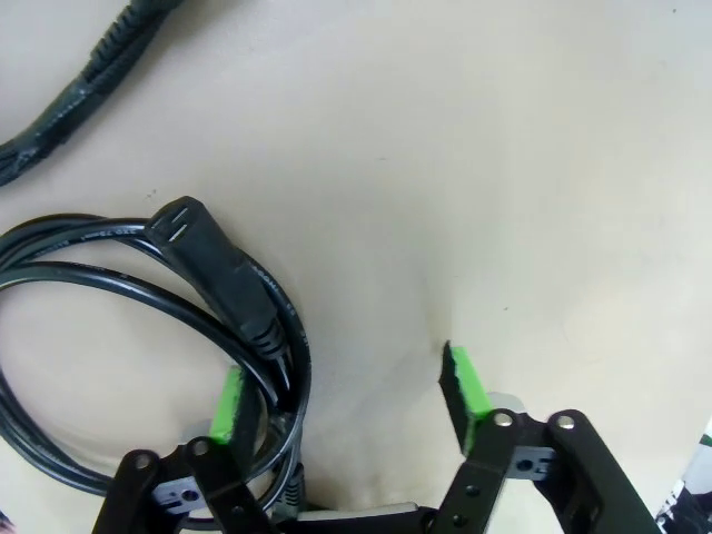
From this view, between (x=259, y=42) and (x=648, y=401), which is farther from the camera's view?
(x=648, y=401)

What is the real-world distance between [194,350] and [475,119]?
0.131 metres

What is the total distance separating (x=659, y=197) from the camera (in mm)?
152

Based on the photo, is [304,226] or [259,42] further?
[304,226]

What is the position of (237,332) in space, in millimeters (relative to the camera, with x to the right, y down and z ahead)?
(-37, 18, 120)

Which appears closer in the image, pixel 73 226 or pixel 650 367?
pixel 73 226

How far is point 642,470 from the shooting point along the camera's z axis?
9.99 inches

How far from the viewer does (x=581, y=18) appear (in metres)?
0.116

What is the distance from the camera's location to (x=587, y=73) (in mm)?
126

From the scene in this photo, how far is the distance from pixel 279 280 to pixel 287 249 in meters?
0.012

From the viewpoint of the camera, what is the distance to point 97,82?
0.296 ft

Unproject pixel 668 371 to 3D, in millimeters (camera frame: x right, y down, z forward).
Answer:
(203, 64, 204)

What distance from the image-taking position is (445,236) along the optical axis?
14.1cm

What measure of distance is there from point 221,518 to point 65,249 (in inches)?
4.25

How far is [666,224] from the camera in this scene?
0.521 feet

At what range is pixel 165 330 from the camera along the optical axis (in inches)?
5.40

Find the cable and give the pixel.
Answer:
[239, 294]

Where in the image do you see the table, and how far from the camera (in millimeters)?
(501,167), 135 millimeters

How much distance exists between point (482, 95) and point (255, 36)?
0.252 feet
